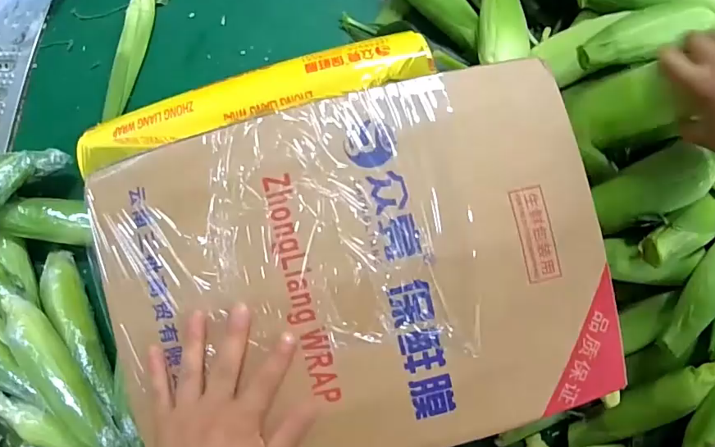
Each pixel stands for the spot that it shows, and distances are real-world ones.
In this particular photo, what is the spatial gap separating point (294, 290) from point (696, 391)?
0.46 m

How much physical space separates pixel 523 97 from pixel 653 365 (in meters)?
0.33

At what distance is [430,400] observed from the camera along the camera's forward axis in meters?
0.38

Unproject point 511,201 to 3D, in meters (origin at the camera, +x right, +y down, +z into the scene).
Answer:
(0.126, -0.019, 0.400)

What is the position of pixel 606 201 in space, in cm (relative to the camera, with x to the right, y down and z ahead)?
(25.7, -2.8, 47.5)

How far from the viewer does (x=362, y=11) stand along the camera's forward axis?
0.63 meters

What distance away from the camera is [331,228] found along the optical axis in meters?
0.40

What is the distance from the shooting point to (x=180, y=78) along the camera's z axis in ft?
2.03

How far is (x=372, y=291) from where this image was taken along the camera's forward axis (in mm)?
393

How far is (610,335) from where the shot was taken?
387 mm

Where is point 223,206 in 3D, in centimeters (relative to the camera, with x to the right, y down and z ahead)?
(-10.8, -1.4, 39.8)

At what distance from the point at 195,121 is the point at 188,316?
23.1 cm

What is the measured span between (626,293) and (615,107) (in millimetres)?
239

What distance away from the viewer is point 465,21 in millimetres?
581

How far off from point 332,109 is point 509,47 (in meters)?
0.23

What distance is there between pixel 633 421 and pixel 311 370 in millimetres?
386

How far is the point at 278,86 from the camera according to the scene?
0.52 metres

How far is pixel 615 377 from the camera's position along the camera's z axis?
0.38m
